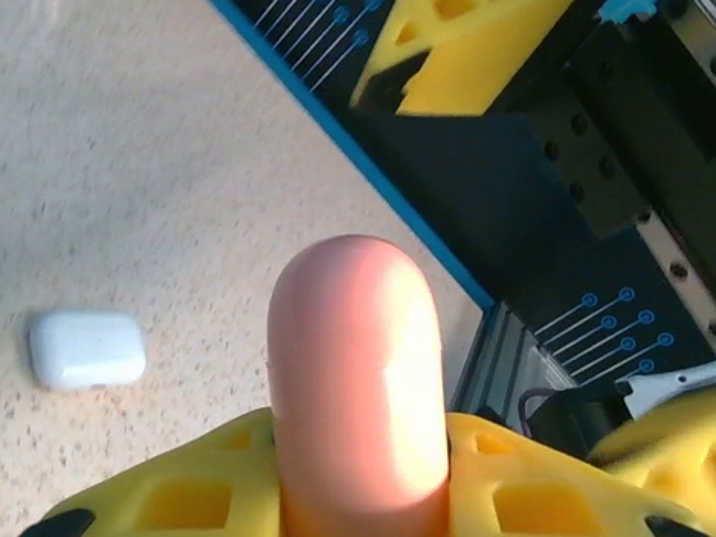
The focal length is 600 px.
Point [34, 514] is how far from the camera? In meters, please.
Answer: Its depth is about 0.276 meters.
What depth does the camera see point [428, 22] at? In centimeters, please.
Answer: The depth is 13.4 centimeters.
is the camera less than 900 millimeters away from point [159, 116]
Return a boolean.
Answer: True
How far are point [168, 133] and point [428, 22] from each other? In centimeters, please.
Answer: Somewhere around 40.6 centimeters.
